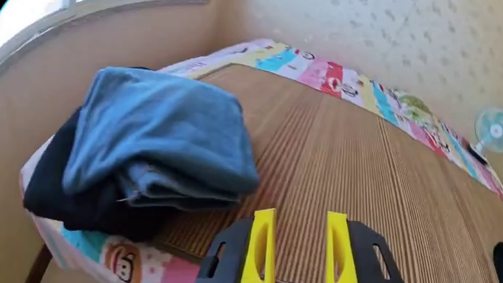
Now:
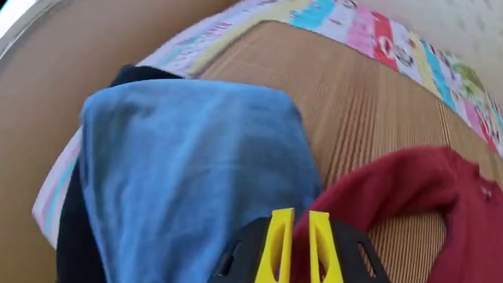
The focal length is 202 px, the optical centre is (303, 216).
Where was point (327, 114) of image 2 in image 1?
[269, 119]
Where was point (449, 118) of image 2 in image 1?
[390, 130]
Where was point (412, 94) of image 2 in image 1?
[352, 113]
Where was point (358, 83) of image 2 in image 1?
[301, 103]
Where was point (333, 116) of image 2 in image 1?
[274, 121]
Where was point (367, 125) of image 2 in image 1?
[304, 128]
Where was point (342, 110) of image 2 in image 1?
[283, 118]
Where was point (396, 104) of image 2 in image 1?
[334, 118]
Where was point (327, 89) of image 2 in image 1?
[272, 106]
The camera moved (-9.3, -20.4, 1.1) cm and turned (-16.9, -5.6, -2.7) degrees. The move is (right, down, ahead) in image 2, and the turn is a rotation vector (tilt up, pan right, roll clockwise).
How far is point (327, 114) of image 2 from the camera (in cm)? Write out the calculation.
Match in image 1: (269, 119)
Lens distortion: too large to triangulate
Depth by eye ≈ 46.1 cm
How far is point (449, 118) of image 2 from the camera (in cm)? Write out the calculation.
Match in image 1: (390, 130)
Lens distortion: too large to triangulate
Depth by eye ≈ 65.1 cm
